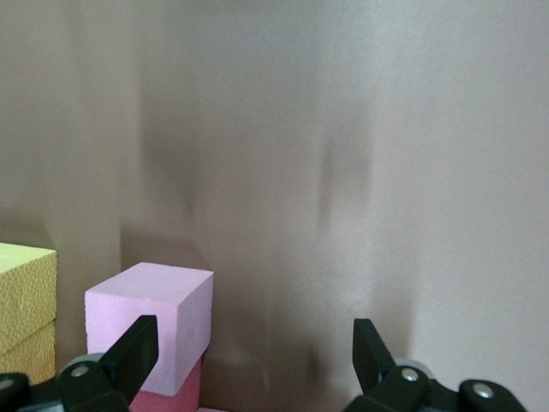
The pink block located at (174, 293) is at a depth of 0.207 meters.
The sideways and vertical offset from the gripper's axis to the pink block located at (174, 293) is 0.054 meters left and 0.006 meters up.
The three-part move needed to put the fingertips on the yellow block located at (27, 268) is 0.171 meters left, 0.013 meters up and 0.076 meters forward.
